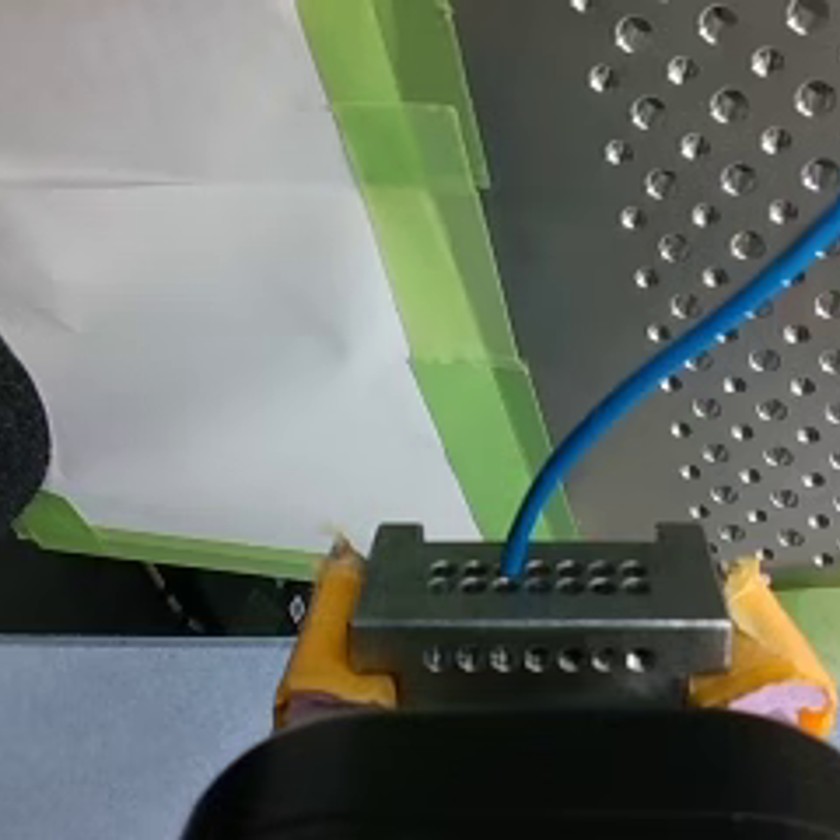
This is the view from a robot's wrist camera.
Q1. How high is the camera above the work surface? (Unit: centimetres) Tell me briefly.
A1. The camera is at 23.4 centimetres.

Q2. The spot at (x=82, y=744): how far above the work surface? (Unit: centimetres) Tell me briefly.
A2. It's 7.8 centimetres up.

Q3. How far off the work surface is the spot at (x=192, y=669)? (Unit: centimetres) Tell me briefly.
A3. Its height is 4.8 centimetres.

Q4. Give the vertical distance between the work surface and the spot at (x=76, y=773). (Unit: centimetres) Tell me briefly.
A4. Its height is 8.6 centimetres.

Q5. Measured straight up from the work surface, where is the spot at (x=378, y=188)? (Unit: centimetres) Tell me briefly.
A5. It's 0.0 centimetres up.

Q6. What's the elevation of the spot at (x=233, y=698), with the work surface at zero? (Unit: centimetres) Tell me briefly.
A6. Its height is 5.1 centimetres.

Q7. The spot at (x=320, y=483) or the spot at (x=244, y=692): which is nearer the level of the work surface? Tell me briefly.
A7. It's the spot at (x=320, y=483).

